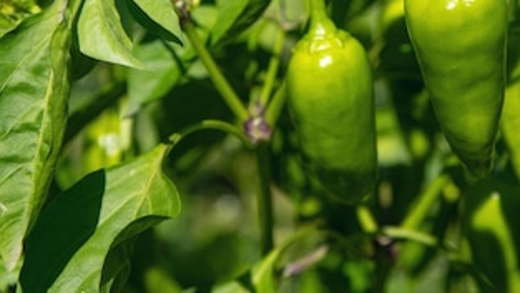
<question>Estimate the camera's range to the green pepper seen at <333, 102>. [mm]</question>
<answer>approx. 737 mm</answer>
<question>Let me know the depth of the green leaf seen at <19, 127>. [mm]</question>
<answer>approx. 672 mm</answer>
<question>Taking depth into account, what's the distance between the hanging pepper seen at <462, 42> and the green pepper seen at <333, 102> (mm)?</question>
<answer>approx. 65 mm</answer>
